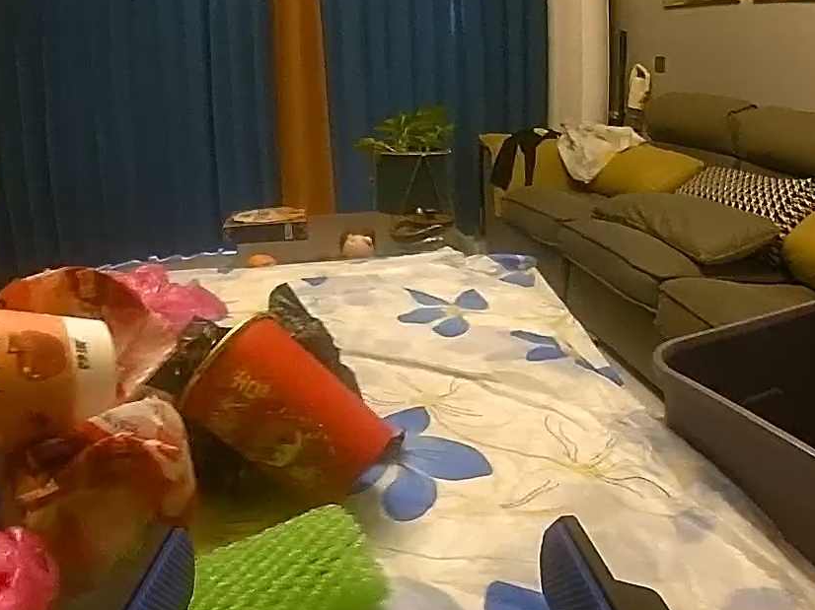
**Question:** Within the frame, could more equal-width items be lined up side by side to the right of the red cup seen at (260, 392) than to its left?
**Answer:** yes

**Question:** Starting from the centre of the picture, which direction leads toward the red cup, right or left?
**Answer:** left

